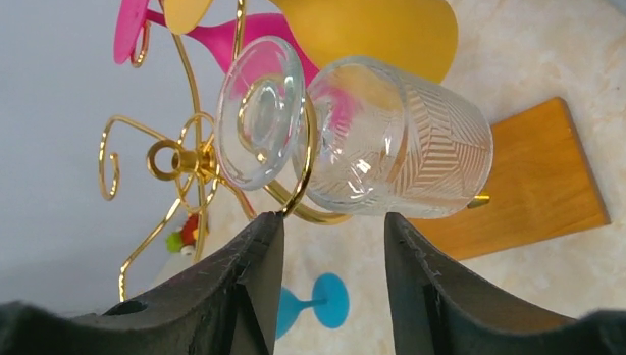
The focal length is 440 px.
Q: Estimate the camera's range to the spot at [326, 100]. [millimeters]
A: 184 millimeters
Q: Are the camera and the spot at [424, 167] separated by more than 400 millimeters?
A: nope
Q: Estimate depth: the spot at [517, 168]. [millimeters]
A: 407 millimeters
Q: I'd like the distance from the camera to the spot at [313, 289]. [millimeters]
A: 648 millimeters
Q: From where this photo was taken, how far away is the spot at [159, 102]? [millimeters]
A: 675 millimeters
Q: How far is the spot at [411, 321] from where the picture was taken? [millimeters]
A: 90 millimeters
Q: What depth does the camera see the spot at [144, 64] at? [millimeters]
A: 614 millimeters
